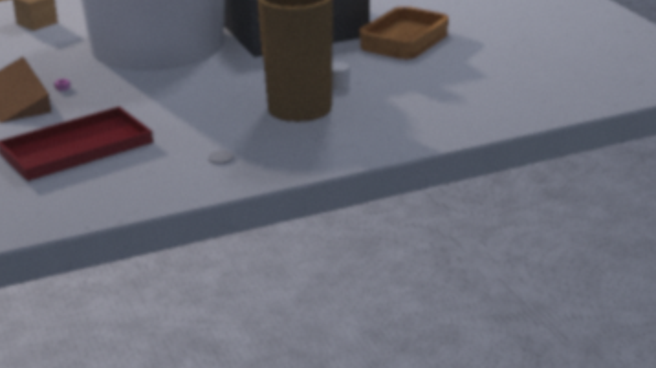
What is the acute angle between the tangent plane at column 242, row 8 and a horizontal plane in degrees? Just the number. 90
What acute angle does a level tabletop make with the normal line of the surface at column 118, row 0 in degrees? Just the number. 2
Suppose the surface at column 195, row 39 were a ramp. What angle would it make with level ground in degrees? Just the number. 86
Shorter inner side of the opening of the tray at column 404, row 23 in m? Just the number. 0.053
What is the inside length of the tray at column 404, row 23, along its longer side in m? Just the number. 0.078
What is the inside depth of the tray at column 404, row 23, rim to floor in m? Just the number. 0.014
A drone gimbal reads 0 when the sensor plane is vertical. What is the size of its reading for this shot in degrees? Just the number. 29
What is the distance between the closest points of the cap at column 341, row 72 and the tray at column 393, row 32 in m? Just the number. 0.071
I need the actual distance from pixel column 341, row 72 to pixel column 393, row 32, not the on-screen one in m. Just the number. 0.139
